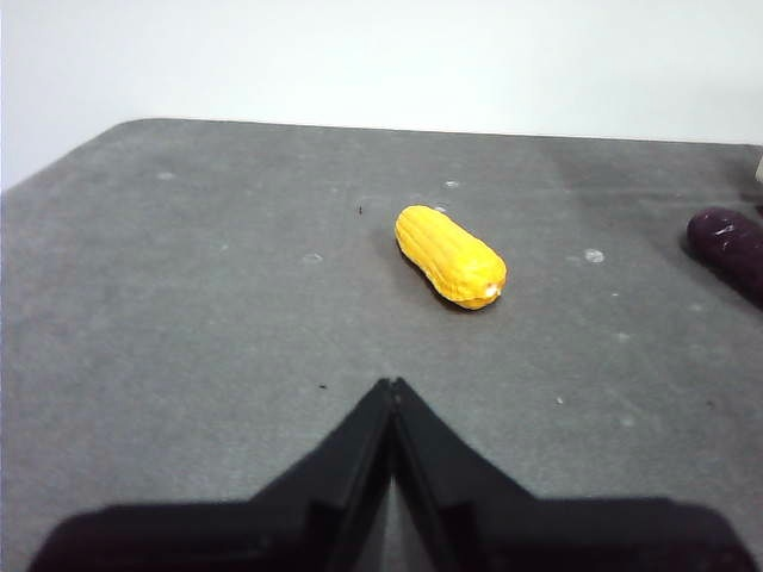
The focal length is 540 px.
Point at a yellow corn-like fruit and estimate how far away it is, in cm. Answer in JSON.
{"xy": [465, 268], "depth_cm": 36.1}
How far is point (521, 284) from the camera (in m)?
0.410
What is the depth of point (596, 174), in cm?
62.0
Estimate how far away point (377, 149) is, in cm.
67.1
